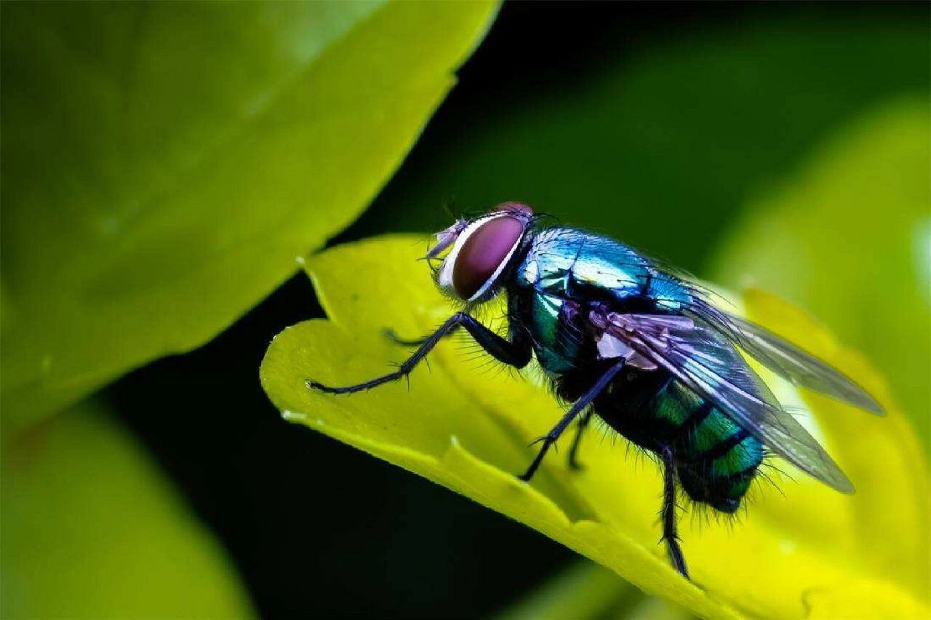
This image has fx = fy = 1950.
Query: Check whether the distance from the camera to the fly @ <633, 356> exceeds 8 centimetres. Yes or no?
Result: no
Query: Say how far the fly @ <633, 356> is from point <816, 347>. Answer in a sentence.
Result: It comes to 0.4 centimetres.
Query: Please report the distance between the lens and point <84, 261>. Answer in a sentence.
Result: It's roughly 4.3 centimetres from the lens.
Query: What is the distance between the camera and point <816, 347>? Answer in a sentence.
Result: Point <816, 347> sits about 4.6 centimetres away.
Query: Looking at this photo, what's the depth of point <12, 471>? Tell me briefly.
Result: Close to 4.2 centimetres.
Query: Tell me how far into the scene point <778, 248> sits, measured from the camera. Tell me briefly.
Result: 5.7 centimetres.
